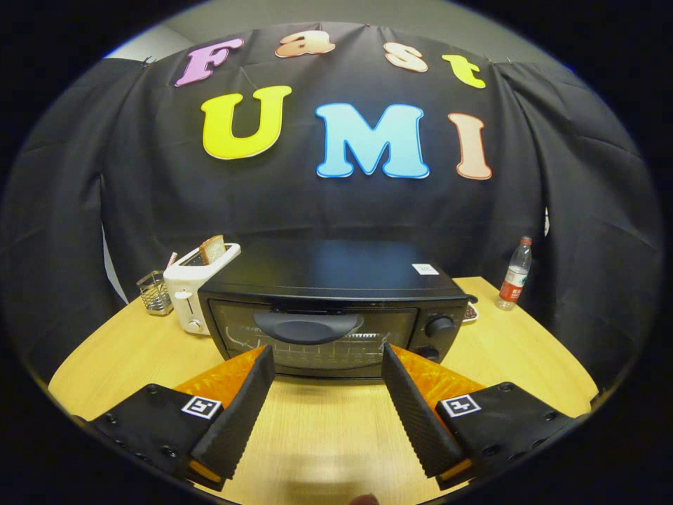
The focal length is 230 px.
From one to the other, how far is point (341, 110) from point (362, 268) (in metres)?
0.663

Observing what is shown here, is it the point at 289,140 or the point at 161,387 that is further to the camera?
the point at 289,140

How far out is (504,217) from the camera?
72.4 cm

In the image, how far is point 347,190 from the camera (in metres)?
0.716

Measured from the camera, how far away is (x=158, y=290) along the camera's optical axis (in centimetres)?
44.5

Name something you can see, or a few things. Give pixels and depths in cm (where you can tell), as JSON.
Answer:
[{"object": "bread slice", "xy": [212, 248]}, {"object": "dish", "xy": [472, 313], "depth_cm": 44.4}]

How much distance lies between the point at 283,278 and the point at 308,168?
0.543 m

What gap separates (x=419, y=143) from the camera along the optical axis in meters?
0.673

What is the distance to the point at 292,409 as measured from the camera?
0.231m

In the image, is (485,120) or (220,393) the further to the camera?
(485,120)

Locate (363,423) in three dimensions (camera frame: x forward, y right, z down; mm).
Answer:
(209, 36, 246)

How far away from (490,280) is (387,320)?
821mm

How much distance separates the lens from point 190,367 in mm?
277

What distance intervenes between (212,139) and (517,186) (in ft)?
3.797

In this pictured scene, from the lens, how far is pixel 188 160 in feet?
2.064

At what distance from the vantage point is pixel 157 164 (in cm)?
60.7

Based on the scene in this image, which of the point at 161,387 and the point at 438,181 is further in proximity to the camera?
the point at 438,181

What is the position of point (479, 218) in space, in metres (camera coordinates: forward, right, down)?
(0.757, 0.553, -0.156)
